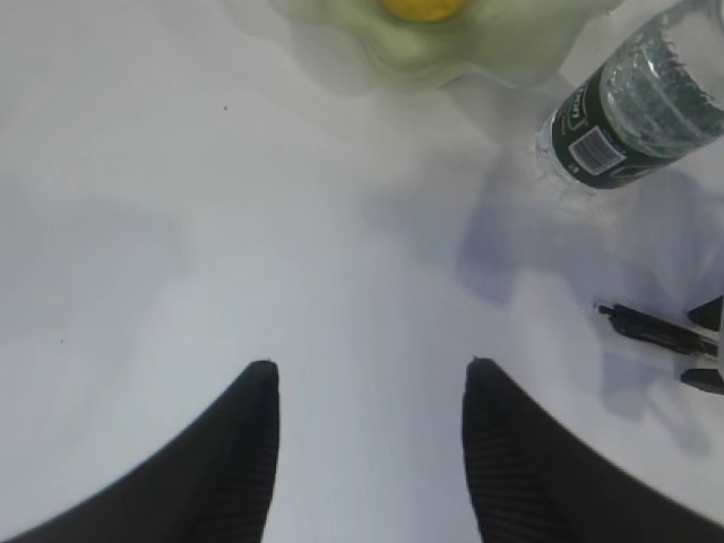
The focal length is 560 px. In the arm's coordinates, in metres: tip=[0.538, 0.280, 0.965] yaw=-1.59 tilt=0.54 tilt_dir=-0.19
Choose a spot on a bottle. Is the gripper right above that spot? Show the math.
Bottle: at (649, 108)
Where the gripper would land: (330, 365)
Offset right in the picture: about 0.129 m
Offset up in the picture: about 0.112 m
Picture right, in the arm's axes = (cos(yaw), sin(yaw)) = (cos(-1.59), sin(-1.59)) = (-0.019, -1.000)
Picture up, in the arm's axes = (-sin(yaw), cos(yaw)) = (1.000, -0.019)
Move = offset right * picture right + offset up * picture up = 0.129 * (-0.019, -1.000) + 0.112 * (1.000, -0.019) = (0.110, -0.131) m
Target = tip + move = (0.538, 0.280) + (0.110, -0.131) = (0.648, 0.149) m
Length of the move = sqrt(0.110^2 + (-0.131)^2) = 0.171 m
Lined up (within 0.02 m)? 0.171 >= 0.02, so no
